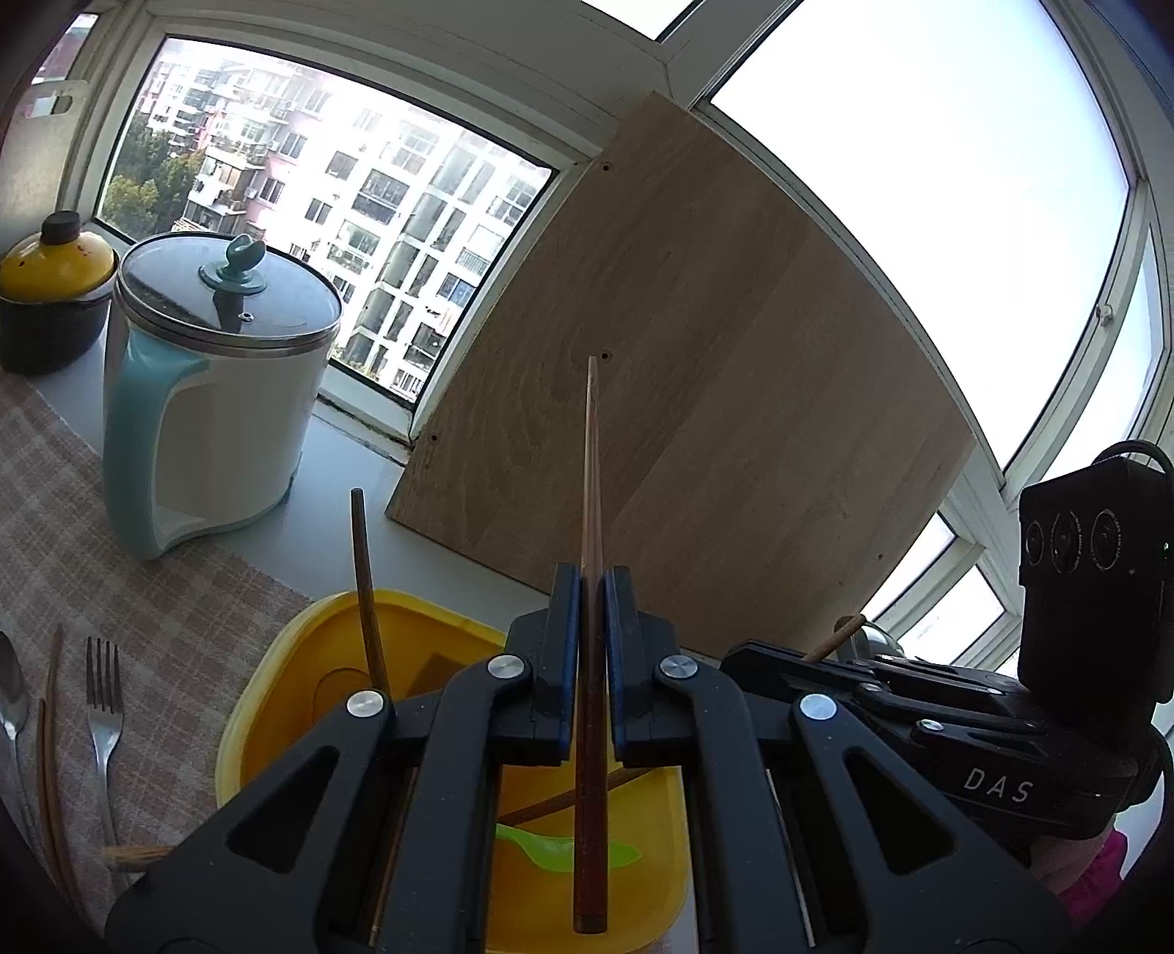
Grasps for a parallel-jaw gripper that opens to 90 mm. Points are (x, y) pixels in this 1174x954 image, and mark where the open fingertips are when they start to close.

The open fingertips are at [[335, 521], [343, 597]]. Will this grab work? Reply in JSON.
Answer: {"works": true}

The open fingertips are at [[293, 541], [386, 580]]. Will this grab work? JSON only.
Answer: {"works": true}

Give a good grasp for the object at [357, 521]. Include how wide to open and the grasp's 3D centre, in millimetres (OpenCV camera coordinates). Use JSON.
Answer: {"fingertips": [[304, 553], [371, 559]], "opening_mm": 28, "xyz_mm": [-95, 36, 151]}

